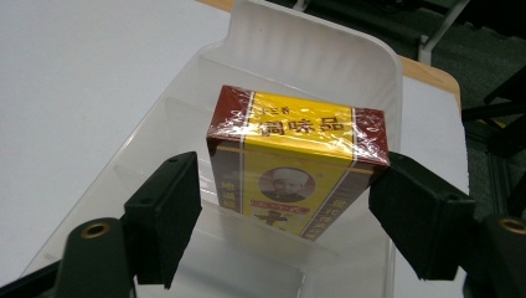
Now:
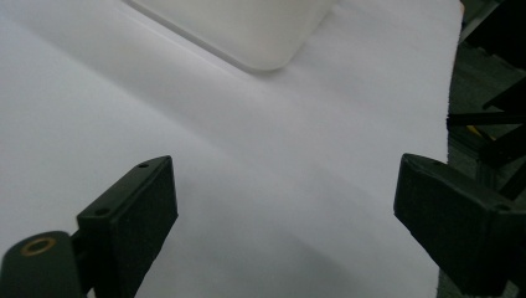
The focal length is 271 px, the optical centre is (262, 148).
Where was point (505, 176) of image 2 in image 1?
[518, 163]
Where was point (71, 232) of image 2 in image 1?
on the gripper
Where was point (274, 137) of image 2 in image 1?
out of view
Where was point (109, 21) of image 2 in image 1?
out of view
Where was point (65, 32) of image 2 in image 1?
out of view
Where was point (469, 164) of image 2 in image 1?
[479, 158]
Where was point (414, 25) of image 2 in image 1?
hidden
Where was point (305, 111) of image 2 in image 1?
out of view
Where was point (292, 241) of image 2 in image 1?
out of view
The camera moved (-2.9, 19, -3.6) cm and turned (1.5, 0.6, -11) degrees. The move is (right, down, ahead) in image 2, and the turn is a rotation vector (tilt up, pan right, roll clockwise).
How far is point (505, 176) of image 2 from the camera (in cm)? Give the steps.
Same point in image 1: (518, 163)
Lens distortion: small
With the camera's turn undone = (518, 163) rotated by (-1.5, -0.6, 11) degrees = (506, 218)
Disparity in y = 218 − 176 = 42 px
Pixels from centre = 218 − 148 = 70 px
Depth = (focal length × move down − pixels from centre × move ahead) ÷ disparity = (271 × 19 − 70 × (-3.6)) ÷ 42 = (5149 − (-252)) ÷ 42 = 5401 ÷ 42 = 128.6 cm
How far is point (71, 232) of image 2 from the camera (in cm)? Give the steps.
Same point in image 1: it moves with the camera, so can't triangulate
Depth by eye ≈ 10.6 cm
